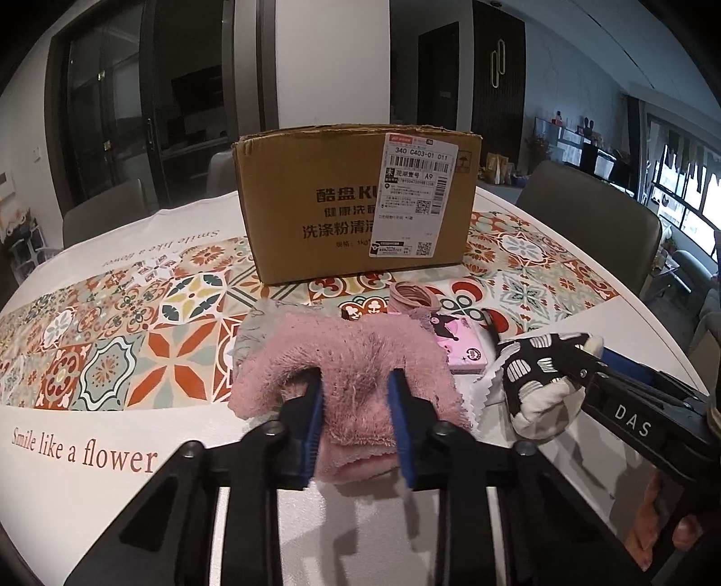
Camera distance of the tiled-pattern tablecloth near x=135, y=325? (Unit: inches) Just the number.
9.3
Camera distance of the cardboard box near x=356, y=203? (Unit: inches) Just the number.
9.4
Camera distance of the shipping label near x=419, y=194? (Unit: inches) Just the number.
9.6
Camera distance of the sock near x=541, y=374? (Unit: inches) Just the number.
5.4
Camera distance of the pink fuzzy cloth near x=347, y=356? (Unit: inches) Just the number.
4.2
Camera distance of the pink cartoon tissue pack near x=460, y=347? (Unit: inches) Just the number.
7.0
